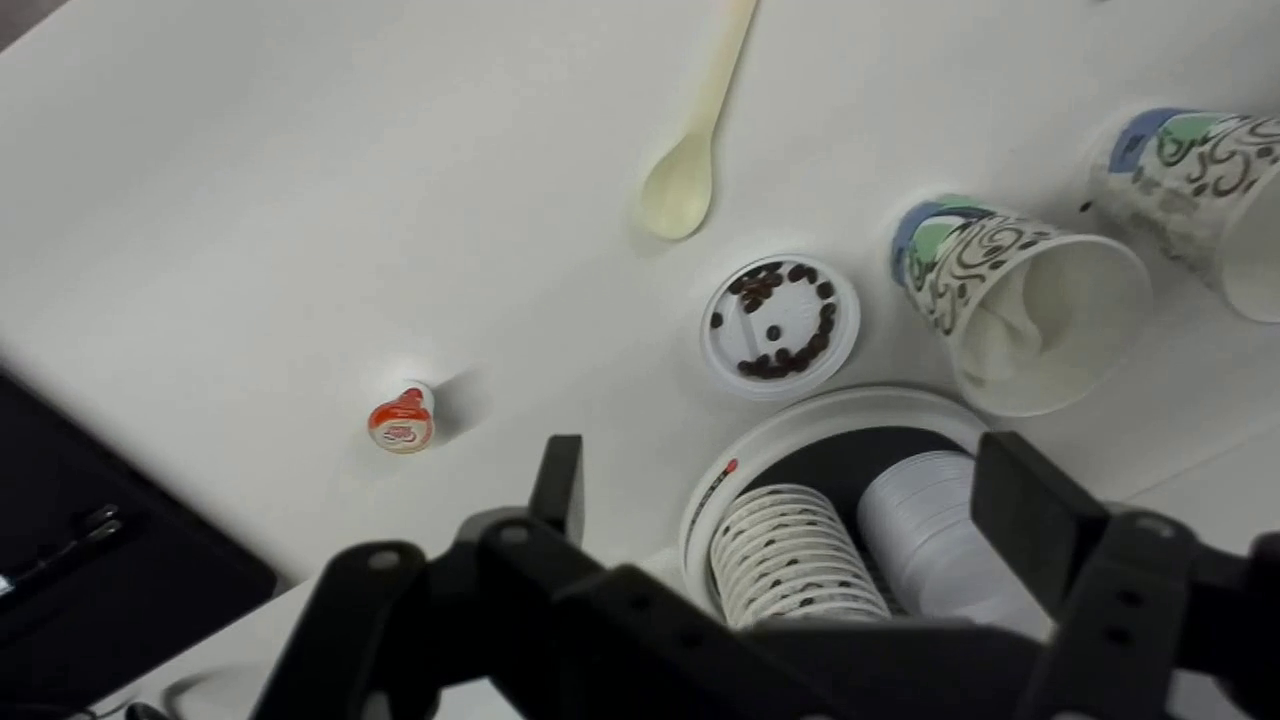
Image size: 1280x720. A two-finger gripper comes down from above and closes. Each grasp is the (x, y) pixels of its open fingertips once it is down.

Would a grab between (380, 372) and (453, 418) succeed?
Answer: Yes

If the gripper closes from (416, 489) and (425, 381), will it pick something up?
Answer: No

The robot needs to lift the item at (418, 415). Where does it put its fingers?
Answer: [[355, 399], [456, 401]]

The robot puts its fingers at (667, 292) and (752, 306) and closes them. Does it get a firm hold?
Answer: Yes

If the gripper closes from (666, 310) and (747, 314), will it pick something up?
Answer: Yes

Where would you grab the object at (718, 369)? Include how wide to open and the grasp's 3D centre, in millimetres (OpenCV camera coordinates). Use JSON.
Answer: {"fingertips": [[667, 329], [744, 327]], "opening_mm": 45, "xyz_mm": [35, -20, 418]}

